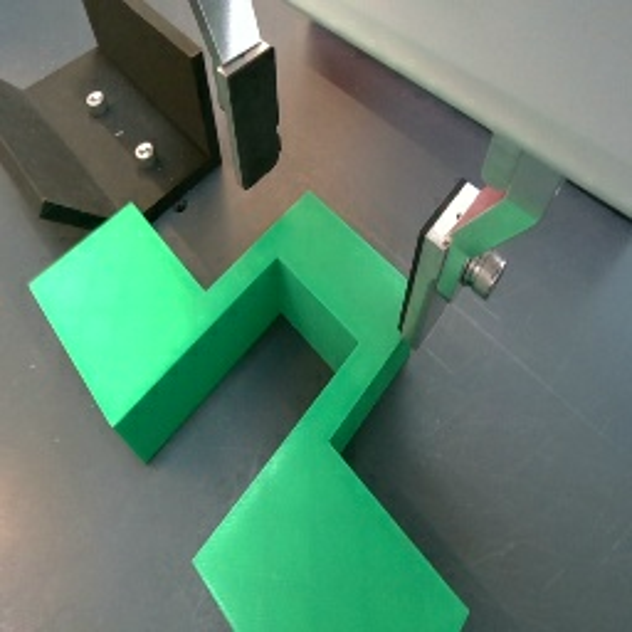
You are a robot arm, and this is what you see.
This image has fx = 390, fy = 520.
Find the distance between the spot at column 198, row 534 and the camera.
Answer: ~0.134 m
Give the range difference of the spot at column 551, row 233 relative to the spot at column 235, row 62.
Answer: ~0.046 m
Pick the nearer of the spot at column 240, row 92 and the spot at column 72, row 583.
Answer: the spot at column 72, row 583
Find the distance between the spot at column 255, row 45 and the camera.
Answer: ~0.150 m
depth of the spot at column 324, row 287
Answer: ~0.141 m
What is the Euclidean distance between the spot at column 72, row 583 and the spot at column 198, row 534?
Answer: ~0.042 m
